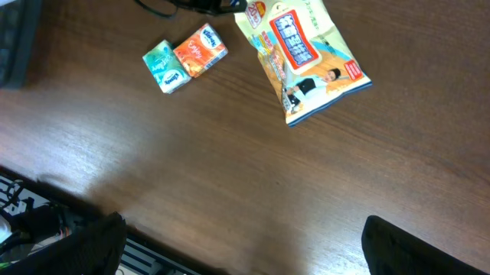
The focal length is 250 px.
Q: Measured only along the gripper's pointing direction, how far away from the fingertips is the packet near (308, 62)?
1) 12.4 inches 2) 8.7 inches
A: 1)
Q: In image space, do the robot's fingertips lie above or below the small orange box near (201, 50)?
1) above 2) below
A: 2)
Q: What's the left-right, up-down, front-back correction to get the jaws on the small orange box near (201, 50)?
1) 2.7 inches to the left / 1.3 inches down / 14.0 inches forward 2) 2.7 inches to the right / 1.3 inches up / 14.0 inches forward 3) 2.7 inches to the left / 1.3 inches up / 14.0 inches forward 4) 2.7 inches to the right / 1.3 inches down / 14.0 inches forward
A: 3)
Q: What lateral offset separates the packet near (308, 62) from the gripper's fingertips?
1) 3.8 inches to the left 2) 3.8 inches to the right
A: 2)
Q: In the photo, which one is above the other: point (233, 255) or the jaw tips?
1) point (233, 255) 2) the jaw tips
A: 2)
